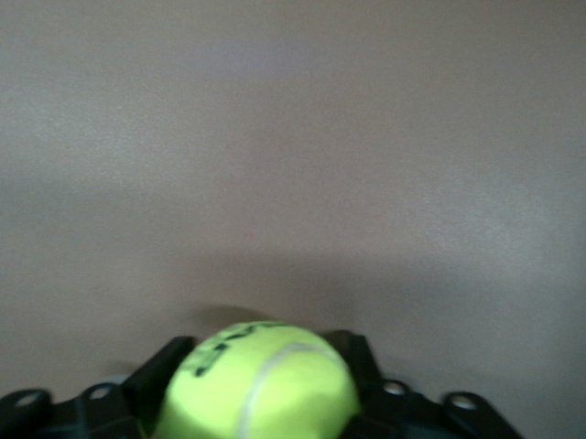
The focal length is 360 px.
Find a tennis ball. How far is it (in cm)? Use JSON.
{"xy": [263, 380], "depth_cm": 10.2}
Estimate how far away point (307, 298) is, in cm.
15.2
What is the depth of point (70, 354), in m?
0.142
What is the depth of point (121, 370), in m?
0.144
